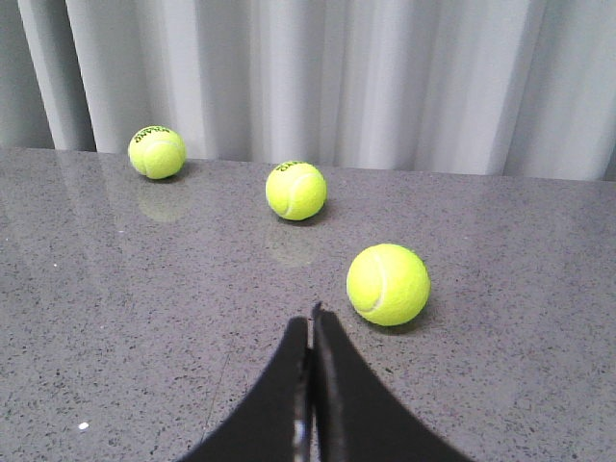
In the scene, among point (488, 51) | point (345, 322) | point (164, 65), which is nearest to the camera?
point (345, 322)

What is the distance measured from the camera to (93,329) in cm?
38.5

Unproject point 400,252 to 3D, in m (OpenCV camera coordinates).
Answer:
(0.078, 0.027, 0.383)

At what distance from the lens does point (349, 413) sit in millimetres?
73

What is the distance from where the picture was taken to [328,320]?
110 millimetres

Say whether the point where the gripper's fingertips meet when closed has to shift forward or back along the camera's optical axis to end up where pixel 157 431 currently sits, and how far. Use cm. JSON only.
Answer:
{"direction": "forward", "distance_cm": 19.3}

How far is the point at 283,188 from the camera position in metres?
0.51

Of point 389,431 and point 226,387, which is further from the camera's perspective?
point 226,387

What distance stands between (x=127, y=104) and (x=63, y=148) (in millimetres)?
120

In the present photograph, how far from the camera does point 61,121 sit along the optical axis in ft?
2.23

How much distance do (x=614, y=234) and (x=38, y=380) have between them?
0.58 metres

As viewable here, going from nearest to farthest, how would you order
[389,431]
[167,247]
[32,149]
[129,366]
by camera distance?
[389,431], [129,366], [167,247], [32,149]

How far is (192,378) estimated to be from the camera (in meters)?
0.35

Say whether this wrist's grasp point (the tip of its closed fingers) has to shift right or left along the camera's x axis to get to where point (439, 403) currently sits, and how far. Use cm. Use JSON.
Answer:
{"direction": "right", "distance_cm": 9.1}

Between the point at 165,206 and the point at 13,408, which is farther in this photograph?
the point at 165,206

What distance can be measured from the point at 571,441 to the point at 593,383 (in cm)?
6.2

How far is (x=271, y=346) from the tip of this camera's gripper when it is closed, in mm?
268

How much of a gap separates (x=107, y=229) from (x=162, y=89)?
24.6cm

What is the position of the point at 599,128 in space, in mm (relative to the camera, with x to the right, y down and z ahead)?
(384, -119, 625)

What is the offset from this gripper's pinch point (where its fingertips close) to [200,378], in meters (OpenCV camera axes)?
(-0.079, 0.084, 0.230)

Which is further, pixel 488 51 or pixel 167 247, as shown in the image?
pixel 488 51

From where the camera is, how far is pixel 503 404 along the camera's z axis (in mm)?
335

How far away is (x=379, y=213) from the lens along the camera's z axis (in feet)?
1.85

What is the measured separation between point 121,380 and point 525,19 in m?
0.57

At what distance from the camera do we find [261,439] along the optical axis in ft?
0.22

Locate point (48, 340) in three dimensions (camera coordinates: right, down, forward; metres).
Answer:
(-0.201, 0.094, 0.374)

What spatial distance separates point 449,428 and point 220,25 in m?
0.52
